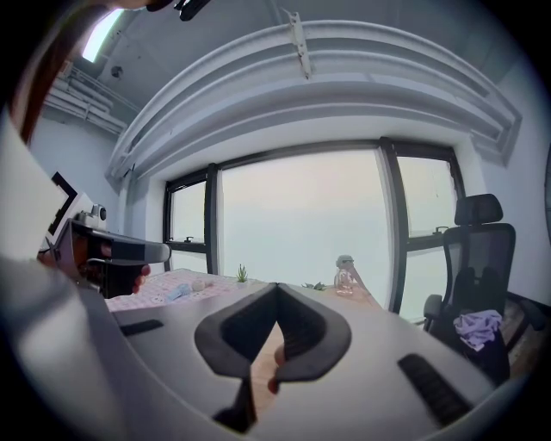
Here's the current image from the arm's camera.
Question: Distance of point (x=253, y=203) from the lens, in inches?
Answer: Around 46.9 in

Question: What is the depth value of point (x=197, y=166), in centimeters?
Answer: Around 127.3 cm

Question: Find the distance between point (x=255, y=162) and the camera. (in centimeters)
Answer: Around 121.4 cm

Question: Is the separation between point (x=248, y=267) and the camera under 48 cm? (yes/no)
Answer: No

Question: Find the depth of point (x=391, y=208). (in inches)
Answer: Around 33.0 in

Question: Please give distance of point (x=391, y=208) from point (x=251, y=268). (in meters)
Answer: Around 1.307 m

